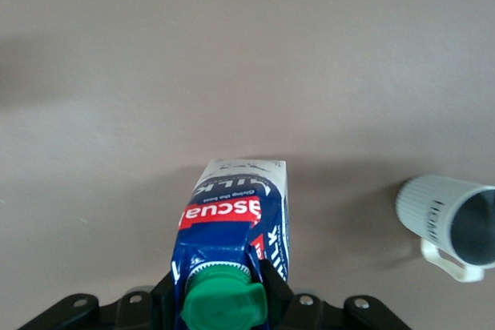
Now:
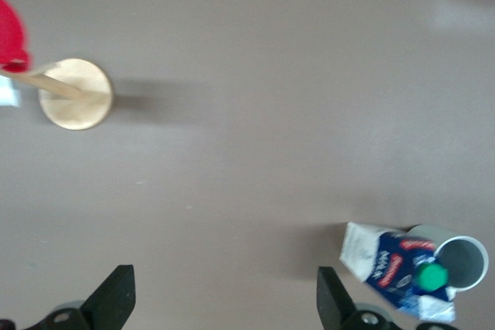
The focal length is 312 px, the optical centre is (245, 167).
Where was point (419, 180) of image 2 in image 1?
[406, 114]
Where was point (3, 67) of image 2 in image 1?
out of view
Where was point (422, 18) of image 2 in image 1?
out of view
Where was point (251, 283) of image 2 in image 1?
hidden
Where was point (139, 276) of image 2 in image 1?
out of view
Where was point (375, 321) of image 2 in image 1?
on the gripper
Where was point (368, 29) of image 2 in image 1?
out of view
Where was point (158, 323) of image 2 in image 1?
out of view
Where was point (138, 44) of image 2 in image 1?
out of view
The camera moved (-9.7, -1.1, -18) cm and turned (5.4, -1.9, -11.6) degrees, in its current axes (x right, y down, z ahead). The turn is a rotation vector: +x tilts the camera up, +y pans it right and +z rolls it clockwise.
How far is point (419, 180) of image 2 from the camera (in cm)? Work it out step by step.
Same point in image 1: (406, 114)
Lens distortion: small
With the camera's turn undone = (406, 114) rotated by (-5.4, 1.9, 11.6) degrees = (423, 178)
Disparity in x = 423 - 419 = 4 px, too small to triangulate
Depth ≈ 55.7 cm
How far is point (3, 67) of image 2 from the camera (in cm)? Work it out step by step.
Same point in image 1: out of view, so can't triangulate
Depth ≈ 30.0 cm
